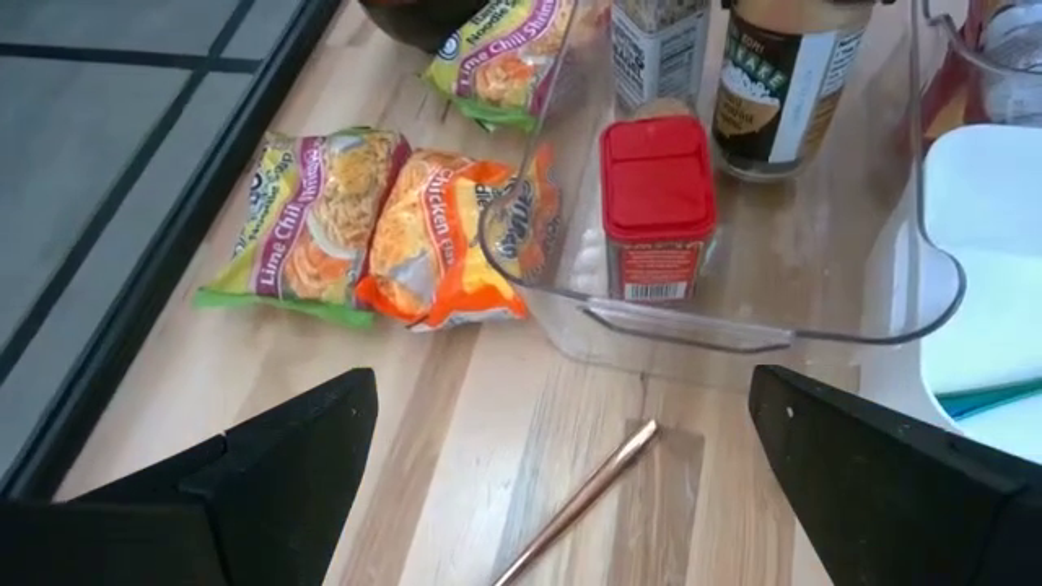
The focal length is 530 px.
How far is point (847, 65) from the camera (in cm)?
23.9
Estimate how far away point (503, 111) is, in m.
0.339
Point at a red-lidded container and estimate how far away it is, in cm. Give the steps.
Pixel: (655, 205)
Opposite edges: (603, 210), (714, 201)
Apparent span = sqrt((714 - 603)^2 + (210 - 201)^2) = 111 px
Physical span ≈ 4.7 cm
Distance = focal length * physical span / apparent span = 530 * 4.7 / 111 = 22.4 cm
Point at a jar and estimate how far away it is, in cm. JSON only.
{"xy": [796, 82], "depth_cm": 24.0}
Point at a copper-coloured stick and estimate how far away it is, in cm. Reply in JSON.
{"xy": [580, 505], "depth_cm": 25.9}
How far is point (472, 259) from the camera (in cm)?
28.5
